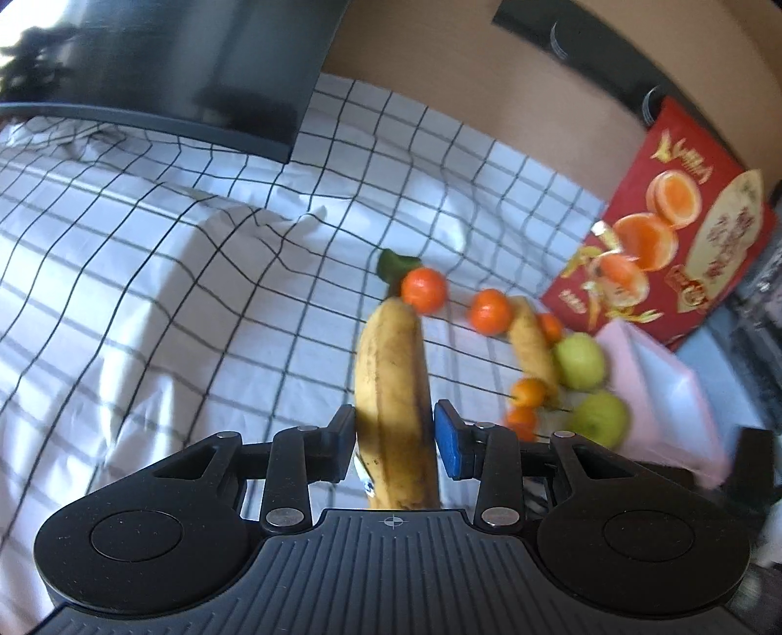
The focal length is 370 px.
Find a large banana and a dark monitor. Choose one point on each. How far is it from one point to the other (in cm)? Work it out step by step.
Large banana: at (394, 381), depth ≈ 13.6 cm
Dark monitor: at (162, 64), depth ≈ 22.6 cm
Gap in the image plane ≈ 34.1 cm
Depth gap = 22.6 - 13.6 = 9.0 cm
Straight-line distance = √(gap in the image plane² + depth gap²) = √(34.1² + 9.0²) = 35.3 cm
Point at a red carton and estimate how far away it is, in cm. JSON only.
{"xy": [670, 230], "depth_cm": 34.8}
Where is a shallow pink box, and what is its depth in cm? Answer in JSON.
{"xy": [665, 386], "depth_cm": 44.1}
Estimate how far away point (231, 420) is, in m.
0.21
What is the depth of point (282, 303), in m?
0.30
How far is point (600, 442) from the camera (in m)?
0.28
